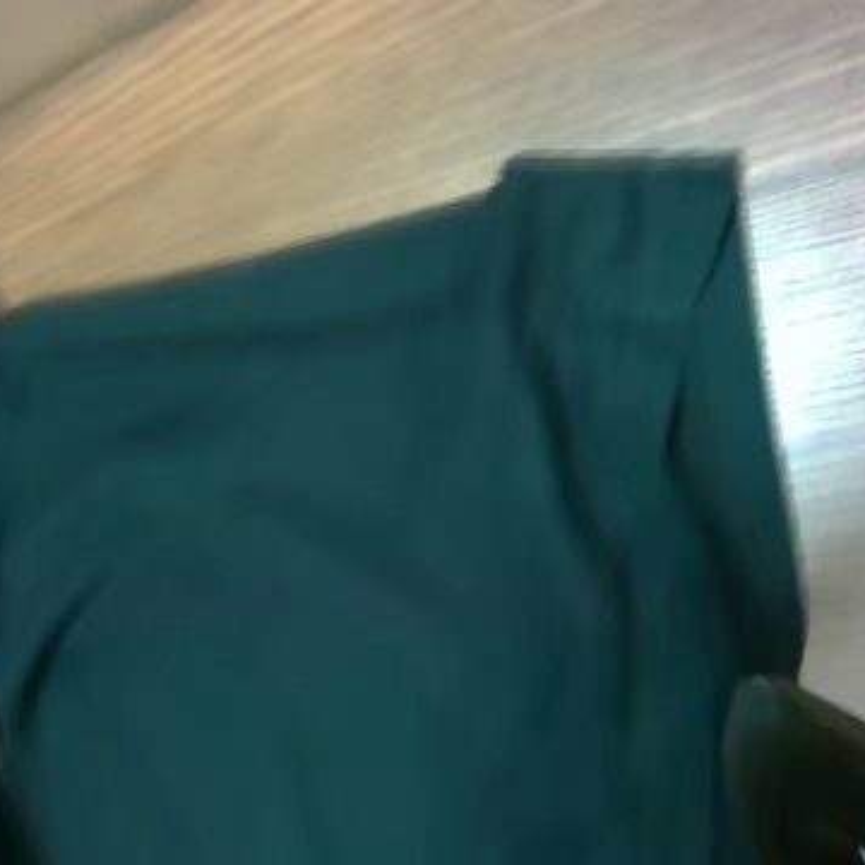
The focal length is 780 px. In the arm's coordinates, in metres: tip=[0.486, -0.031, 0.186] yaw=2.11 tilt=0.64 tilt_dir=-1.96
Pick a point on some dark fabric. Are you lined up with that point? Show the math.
Dark fabric: pixel (315, 508)
Going straight down, the gripper lands at: (589, 564)
Gap right in the image ~ -0.109 m
Gap up in the image ~ 0.018 m
Image right, in the arm's axes = (cos(yaw), sin(yaw)) = (cos(2.11), sin(2.11)) = (-0.513, 0.858)
Image up, in the arm's axes = (-sin(yaw), cos(yaw)) = (-0.858, -0.513)
Move = gap right * image right + gap up * image up = -0.109 * (-0.513, 0.858) + 0.018 * (-0.858, -0.513) = (0.040, -0.103) m
New position = tip + move = (0.486, -0.031) + (0.040, -0.103) = (0.526, -0.134) m
Distance to move = sqrt(0.040**2 + (-0.103)**2) = 0.110 m
Lined up (within 0.02 m)? 0.110 >= 0.02, so no
